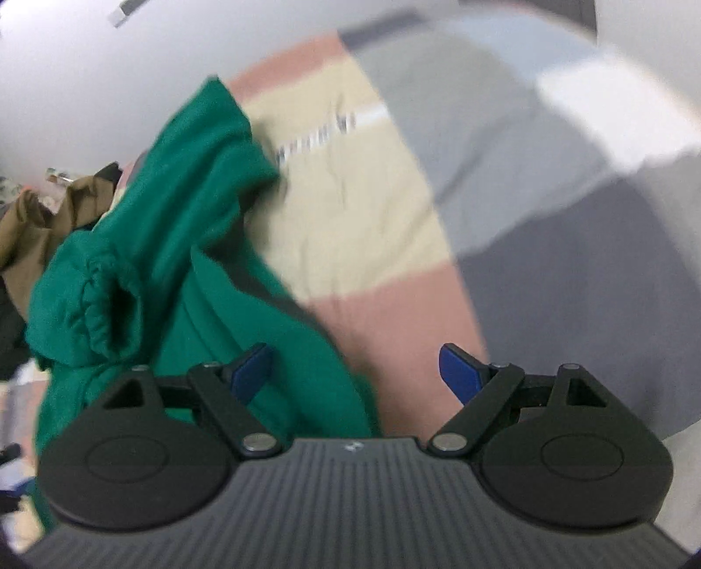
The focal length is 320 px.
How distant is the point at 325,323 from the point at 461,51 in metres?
0.393

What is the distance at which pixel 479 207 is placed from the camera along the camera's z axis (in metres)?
0.216

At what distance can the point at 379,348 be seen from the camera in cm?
19.0

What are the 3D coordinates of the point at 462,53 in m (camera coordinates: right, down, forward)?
(0.149, -0.292, 0.346)

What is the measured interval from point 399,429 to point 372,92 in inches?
14.46

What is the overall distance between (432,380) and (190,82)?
1565mm

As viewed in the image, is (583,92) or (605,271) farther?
(583,92)

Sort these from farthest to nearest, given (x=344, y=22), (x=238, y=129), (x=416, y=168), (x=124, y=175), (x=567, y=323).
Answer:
(x=344, y=22), (x=124, y=175), (x=238, y=129), (x=416, y=168), (x=567, y=323)

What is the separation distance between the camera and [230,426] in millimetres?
61

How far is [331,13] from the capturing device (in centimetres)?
102.9

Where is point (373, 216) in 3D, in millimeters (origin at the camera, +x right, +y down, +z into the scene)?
(17, -43, 251)

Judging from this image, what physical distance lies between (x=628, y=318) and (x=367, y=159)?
251mm

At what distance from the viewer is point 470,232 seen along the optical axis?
20.9 centimetres

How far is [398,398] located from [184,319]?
0.178 metres

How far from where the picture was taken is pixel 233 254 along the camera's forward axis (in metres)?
0.261

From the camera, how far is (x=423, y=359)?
17.6cm

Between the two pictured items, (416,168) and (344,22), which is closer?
(416,168)

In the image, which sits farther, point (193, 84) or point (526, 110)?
point (193, 84)

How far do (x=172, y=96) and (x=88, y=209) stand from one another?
94.5 centimetres

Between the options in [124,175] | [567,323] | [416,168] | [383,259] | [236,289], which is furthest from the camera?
[124,175]

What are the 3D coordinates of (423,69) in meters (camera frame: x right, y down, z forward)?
(0.091, -0.256, 0.350)

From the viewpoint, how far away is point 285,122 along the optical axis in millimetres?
407

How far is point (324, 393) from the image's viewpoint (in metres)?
0.134
